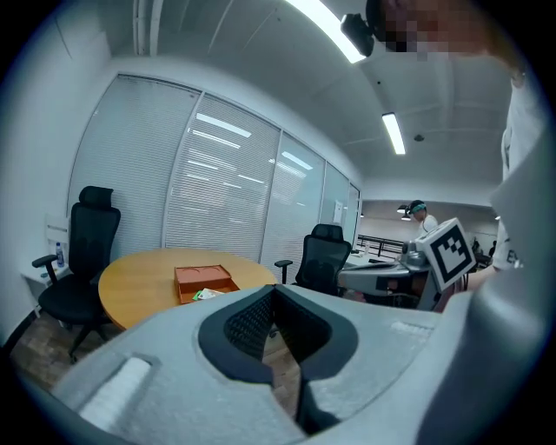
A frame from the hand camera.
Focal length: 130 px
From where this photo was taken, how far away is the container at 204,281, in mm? about 500 mm
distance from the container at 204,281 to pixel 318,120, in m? about 2.939 m
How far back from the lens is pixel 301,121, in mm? about 1862 mm
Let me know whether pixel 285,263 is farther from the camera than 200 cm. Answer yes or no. no
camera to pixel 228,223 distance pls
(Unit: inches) about 53.4 in
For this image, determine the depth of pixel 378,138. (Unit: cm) about 230.7 cm
